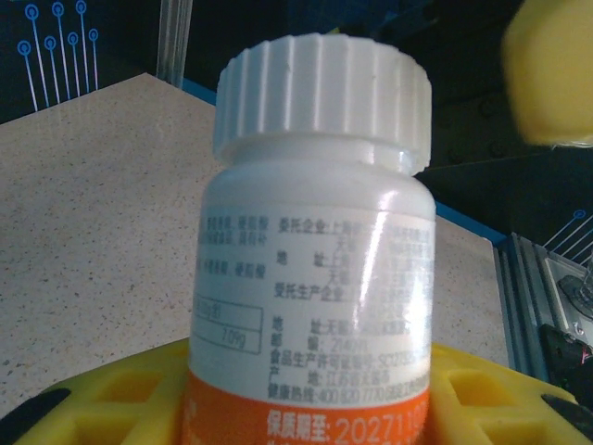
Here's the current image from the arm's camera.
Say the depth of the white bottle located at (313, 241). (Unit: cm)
It's 5.1 centimetres away.
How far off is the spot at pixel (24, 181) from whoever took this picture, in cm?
40.4 centimetres.
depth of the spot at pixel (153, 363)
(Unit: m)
Its depth is about 0.069 metres.
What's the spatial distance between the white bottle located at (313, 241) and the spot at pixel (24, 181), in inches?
approx 18.6 inches
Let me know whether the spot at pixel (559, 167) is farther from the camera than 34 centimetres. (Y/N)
Y.
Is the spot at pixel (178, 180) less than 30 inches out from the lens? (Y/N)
Y.
